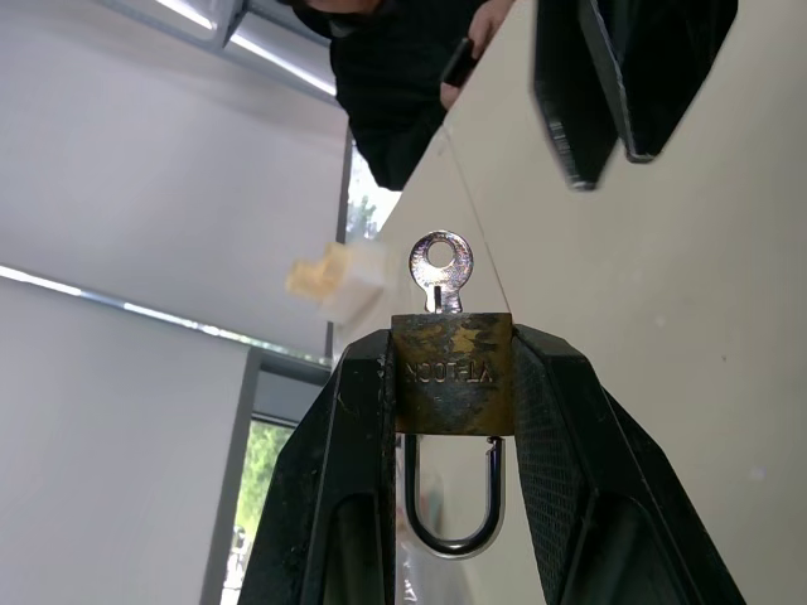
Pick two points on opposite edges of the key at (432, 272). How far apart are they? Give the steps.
Real size: about 1.3 cm
Opposite edges: (410, 272), (470, 272)
Size in pixels = 470 - 410 = 60 px
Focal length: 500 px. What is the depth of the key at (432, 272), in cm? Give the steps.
Distance from the camera = focal length * real size / size in pixels = 500 * 1.3 / 60 = 10.8 cm
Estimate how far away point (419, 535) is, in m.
0.099
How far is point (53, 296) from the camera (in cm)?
90.9
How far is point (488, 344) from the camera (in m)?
0.094
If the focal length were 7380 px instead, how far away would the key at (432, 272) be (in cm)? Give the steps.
Distance from the camera = focal length * real size / size in pixels = 7380 * 1.3 / 60 = 159.9 cm
